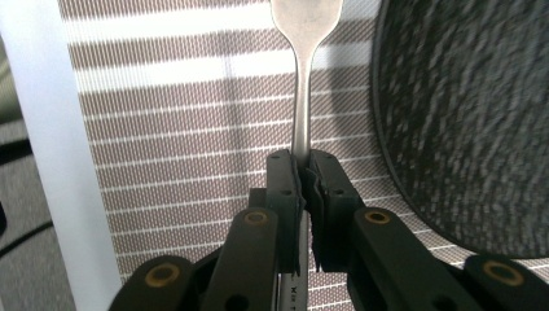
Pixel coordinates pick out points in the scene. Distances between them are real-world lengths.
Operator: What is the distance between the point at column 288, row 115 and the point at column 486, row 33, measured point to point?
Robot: ~10.7 cm
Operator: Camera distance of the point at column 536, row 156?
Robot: 15.9 cm.
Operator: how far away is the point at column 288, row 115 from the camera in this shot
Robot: Close to 15.0 cm.
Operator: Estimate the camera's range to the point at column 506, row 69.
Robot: Looks like 14.6 cm.
